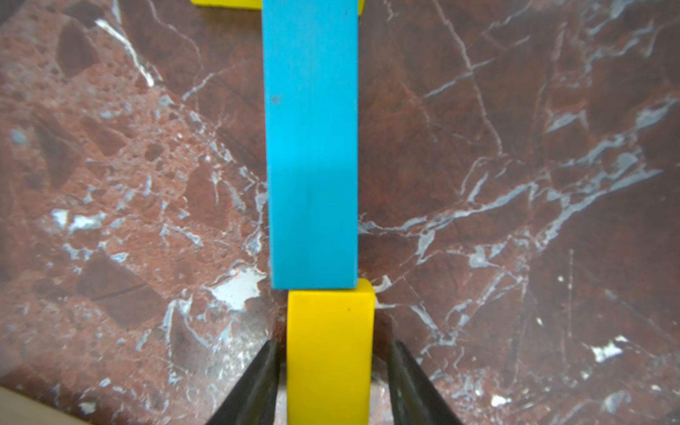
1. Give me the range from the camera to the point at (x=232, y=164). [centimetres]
I'd say 9.1 centimetres.
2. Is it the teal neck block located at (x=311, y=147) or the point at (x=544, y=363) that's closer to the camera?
I'd say the teal neck block located at (x=311, y=147).
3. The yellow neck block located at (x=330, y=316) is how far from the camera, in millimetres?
I'd say 83 millimetres.
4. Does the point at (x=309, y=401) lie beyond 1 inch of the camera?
Yes.
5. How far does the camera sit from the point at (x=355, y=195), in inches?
Roughly 3.1 inches from the viewpoint.
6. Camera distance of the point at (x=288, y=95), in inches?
The camera is 2.9 inches from the point at (x=288, y=95).
